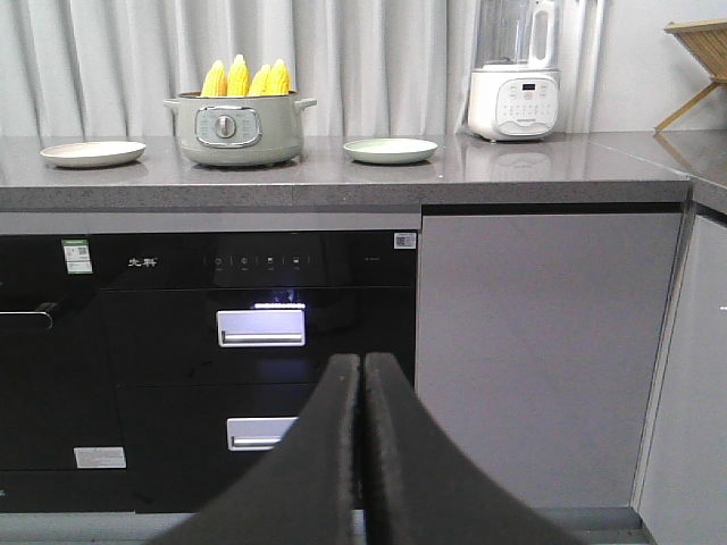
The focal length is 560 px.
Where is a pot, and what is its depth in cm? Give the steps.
Location: (233, 142)
Opposite edges: (176, 129), (301, 128)
Apparent span = sqrt((301 - 176)**2 + (129 - 128)**2) = 125 px
True span ~ 24.6 cm
Distance from the camera = focal length * true span / apparent span = 560 * 24.6 / 125 = 110.2 cm
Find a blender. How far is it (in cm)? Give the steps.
Location: (516, 76)
Opposite edges: (474, 70), (558, 70)
Apparent span = 558 - 474 = 84 px
True span ~ 19.3 cm
Distance from the camera = focal length * true span / apparent span = 560 * 19.3 / 84 = 128.7 cm
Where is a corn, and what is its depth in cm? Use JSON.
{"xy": [216, 82], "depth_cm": 116.9}
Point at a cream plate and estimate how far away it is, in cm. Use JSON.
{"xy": [119, 156], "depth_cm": 111.8}
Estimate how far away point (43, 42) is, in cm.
149.4
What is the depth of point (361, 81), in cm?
150.5
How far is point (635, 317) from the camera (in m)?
1.070
